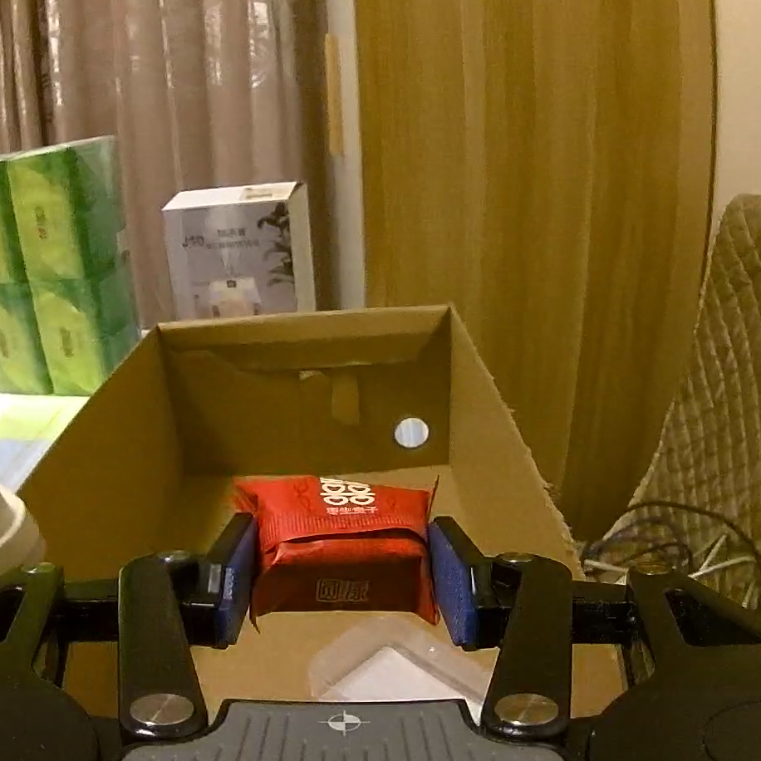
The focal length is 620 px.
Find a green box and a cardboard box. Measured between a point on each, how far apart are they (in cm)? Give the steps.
Green box: pixel (5, 311), depth ≈ 58.9 cm
Cardboard box: pixel (241, 243), depth ≈ 60.3 cm
Offset across the image ≈ 26.6 cm
Depth offset = 60.3 − 58.9 = 1.4 cm
Straight-line distance = √(offset across the image² + depth offset²) = √(26.6² + 1.4²) = 26.6 cm
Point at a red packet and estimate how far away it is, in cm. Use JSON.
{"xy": [337, 542], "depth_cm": 13.2}
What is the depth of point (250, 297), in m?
0.626
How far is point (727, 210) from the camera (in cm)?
64.2
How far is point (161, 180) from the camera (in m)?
1.488
